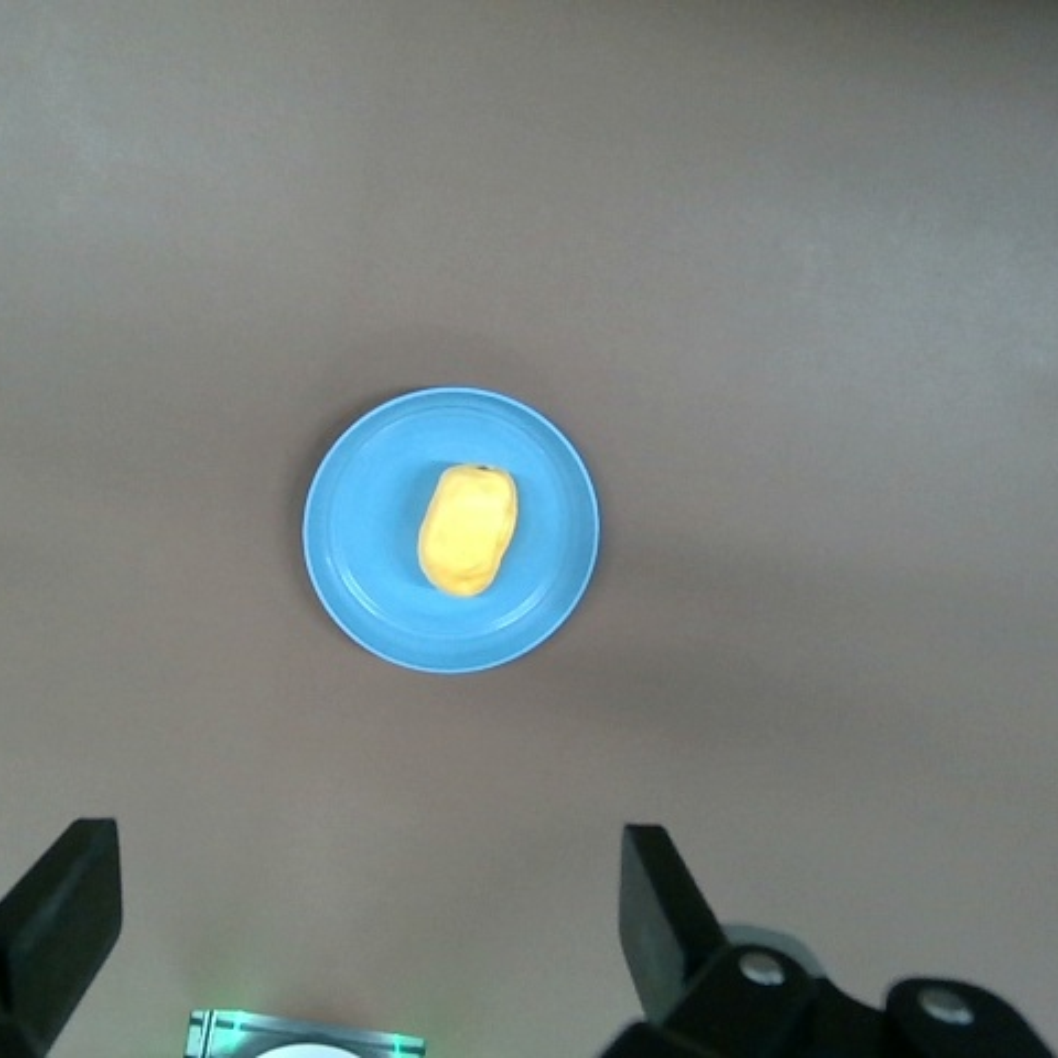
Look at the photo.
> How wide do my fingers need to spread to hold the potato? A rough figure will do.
~6 cm
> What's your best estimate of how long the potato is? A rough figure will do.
~9 cm
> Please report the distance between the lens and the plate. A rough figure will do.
~59 cm
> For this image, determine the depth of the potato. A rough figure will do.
~55 cm
